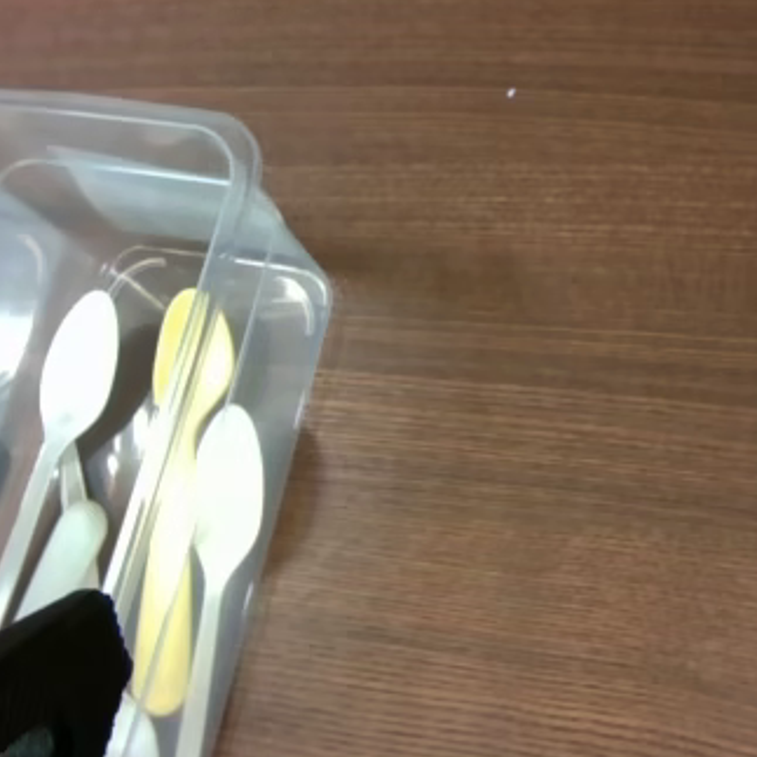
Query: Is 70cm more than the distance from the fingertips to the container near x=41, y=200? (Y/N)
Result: Y
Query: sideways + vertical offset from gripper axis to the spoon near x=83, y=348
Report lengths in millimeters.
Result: left by 165, then down by 53
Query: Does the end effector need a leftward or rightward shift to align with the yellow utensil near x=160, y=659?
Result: left
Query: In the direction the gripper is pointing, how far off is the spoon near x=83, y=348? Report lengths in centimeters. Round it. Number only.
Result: 20
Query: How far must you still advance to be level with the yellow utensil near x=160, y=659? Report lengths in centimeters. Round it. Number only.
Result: 13
